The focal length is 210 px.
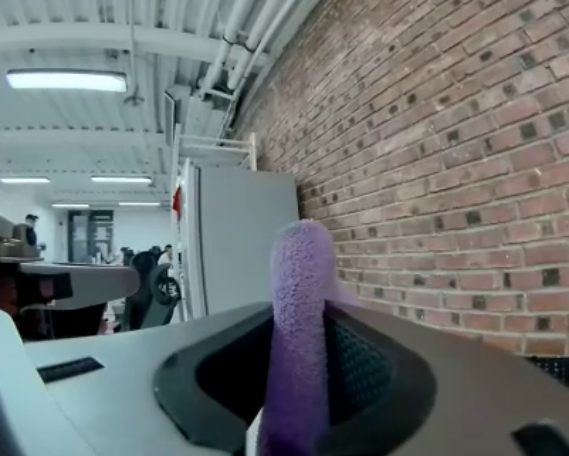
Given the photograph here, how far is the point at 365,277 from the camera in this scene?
828mm

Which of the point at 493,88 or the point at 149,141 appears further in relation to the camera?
the point at 149,141

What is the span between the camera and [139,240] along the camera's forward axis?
14.019 feet

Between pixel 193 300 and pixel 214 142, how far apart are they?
45.68 inches

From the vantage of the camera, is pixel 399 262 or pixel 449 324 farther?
pixel 399 262

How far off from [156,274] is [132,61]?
1.75 metres

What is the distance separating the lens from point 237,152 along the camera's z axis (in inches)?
63.76

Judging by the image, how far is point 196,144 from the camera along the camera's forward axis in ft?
4.80

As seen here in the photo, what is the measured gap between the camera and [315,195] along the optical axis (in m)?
1.08

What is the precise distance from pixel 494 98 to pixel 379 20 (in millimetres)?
592

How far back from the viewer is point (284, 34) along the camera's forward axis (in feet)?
3.83

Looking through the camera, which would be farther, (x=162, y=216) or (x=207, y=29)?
(x=162, y=216)

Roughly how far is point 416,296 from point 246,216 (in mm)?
748

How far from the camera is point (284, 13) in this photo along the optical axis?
2.975 ft

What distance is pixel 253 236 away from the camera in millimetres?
979

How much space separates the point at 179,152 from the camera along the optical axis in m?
1.49

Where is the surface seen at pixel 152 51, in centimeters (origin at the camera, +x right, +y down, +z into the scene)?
(-113.1, -139.0, 127.5)

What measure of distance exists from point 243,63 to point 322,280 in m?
1.79

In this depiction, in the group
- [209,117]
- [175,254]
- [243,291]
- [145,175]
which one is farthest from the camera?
[145,175]

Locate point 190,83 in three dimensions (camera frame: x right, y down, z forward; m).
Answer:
(-1.058, -1.534, 1.934)

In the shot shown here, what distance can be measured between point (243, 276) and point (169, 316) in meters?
0.35

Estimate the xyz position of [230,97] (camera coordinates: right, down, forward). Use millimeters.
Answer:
(-526, -1197, 1753)

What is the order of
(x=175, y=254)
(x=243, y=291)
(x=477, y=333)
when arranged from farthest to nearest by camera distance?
1. (x=175, y=254)
2. (x=243, y=291)
3. (x=477, y=333)
